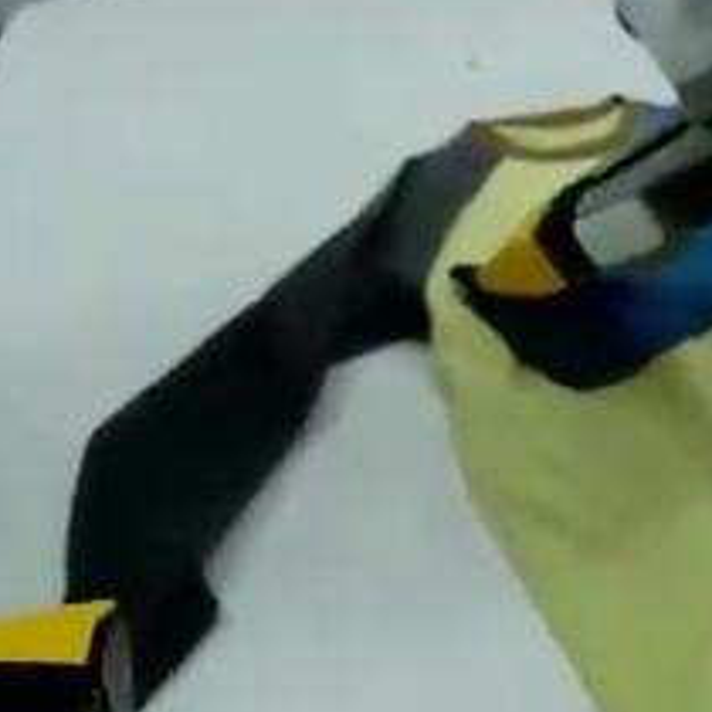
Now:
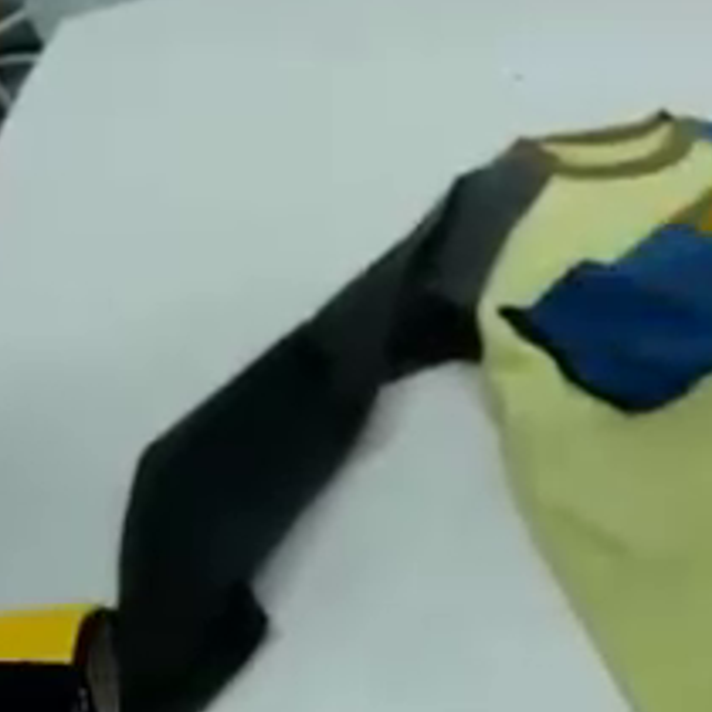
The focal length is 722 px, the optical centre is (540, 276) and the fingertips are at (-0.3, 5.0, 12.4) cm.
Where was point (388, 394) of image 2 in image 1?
[336, 376]
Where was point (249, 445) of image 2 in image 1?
[197, 428]
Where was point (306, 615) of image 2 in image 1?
[258, 599]
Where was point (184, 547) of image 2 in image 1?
[133, 532]
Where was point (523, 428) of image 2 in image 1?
[473, 409]
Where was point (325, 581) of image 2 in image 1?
[277, 563]
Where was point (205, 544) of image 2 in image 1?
[154, 528]
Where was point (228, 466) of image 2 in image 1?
[177, 449]
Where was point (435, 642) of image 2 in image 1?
[388, 625]
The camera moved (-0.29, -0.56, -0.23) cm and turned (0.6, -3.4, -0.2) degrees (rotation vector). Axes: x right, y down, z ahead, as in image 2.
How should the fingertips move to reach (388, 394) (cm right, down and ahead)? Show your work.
Same point in image 1: (336, 376)
Lens distortion: too large to triangulate
Depth by eye ~ 31.2 cm
Right of the camera ~ -6.7 cm
Down from the camera ~ 5.2 cm
Offset = (right, down, depth) - fingertips = (-6.7, 5.2, 31.2) - (-0.3, 5.0, 12.4) = (-6.4, 0.2, 18.8) cm
Between the fingers? no
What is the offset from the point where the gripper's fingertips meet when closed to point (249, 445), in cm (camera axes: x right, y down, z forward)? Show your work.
Same point in image 1: (197, 428)
Lens distortion: large, but it has little effect on this depth
With the camera's turn undone = (197, 428) rotated by (-0.6, 3.4, 0.2) degrees = (247, 431)
Disparity in y = 431 - 445 = -14 px
Pixels from centre = 431 - 276 = 155 px
Depth = (focal length * move down - pixels from centre * move ahead) / disparity = (722 * (-0.56) - 155 * (-0.23)) / (-14) = (-404.32 - (-35.65)) / (-14) = -368.67 / (-14) = 26.3 cm
Right of the camera ~ -11.5 cm
Down from the camera ~ 6.7 cm
Offset = (right, down, depth) - fingertips = (-11.5, 6.7, 26.3) - (-0.3, 5.0, 12.4) = (-11.2, 1.7, 13.9) cm
Between the fingers? no
